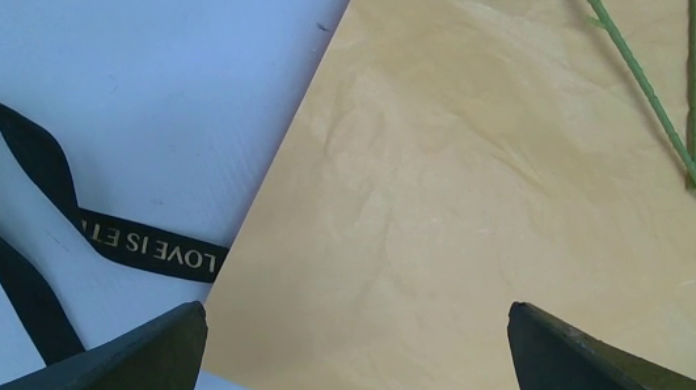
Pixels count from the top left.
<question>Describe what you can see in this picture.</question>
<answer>A sheet of brown paper lies on a pale bluish surface, with black ribbon with gold lettering to its left, green stems at the upper right, and two dark gripper fingers at the bottom.</answer>
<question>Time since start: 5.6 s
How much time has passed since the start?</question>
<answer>5.6 s</answer>
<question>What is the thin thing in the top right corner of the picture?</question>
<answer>A green stem</answer>
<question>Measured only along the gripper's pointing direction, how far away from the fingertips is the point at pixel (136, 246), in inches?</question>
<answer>3.9 inches in the pointing direction.</answer>
